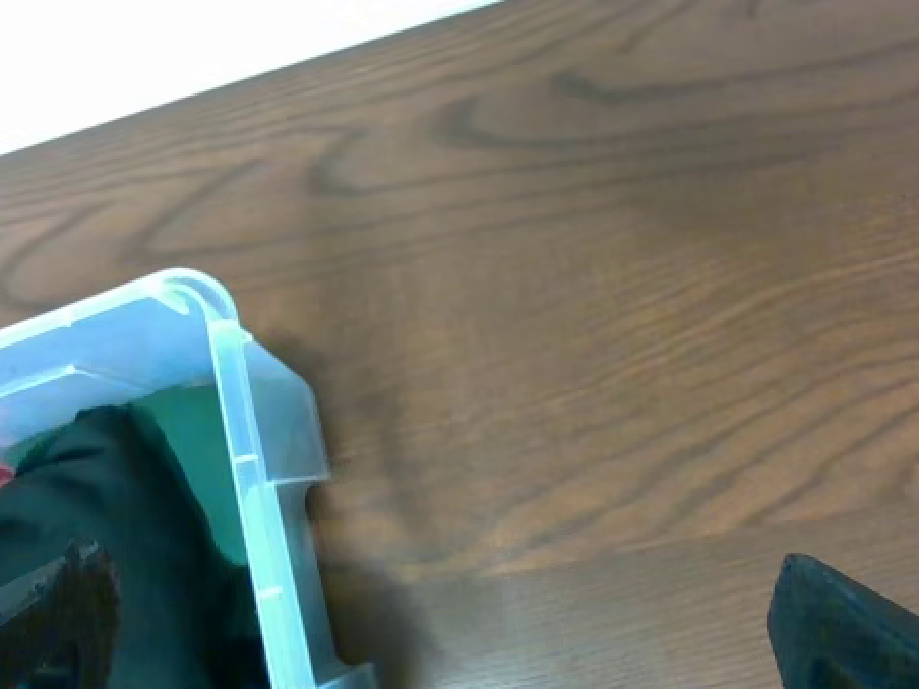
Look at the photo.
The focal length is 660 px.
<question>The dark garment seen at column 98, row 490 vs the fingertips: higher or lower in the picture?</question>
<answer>The dark garment seen at column 98, row 490 is higher in the picture.</answer>
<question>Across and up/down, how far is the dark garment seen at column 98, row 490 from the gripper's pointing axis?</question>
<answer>The gripper should go 17.5 cm left and 12.4 cm down.</answer>
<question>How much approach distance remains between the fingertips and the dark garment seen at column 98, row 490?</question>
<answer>Roughly 20.0 cm.</answer>
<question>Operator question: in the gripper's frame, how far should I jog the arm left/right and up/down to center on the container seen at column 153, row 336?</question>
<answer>The alignment correction needed for the container seen at column 153, row 336 in gripper coordinates is 14.3 cm left and 5.0 cm down.</answer>
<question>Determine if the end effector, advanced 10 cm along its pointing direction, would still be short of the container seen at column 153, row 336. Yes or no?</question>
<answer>yes</answer>
